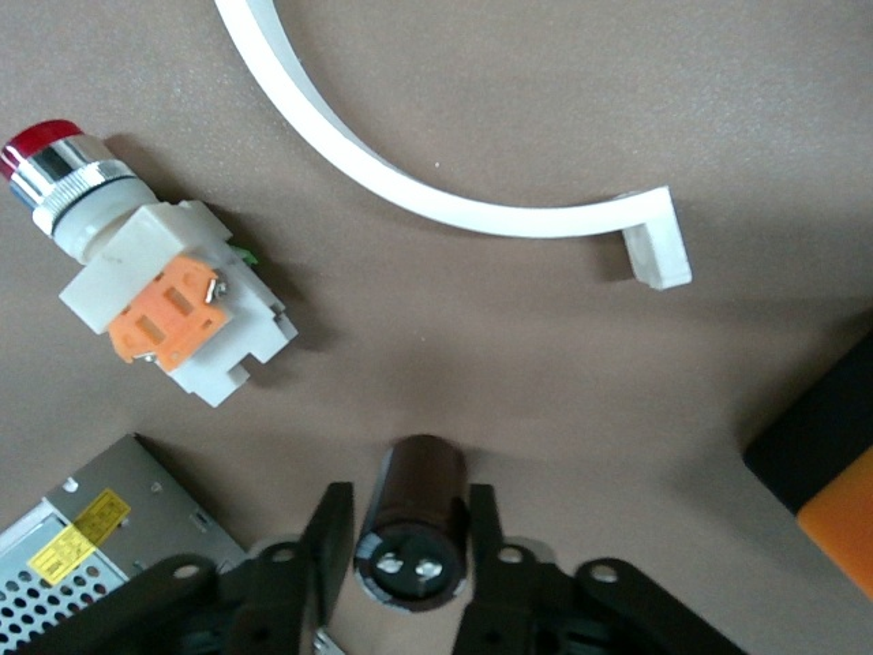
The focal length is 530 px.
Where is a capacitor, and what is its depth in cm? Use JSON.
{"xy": [411, 553], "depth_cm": 13.0}
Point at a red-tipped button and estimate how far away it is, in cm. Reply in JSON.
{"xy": [41, 135], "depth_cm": 13.3}
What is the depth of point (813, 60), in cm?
13.9
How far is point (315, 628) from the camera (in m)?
0.123
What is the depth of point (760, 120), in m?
0.143
